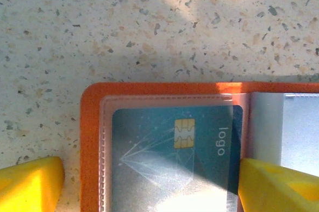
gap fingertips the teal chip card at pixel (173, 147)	0.8 inches.
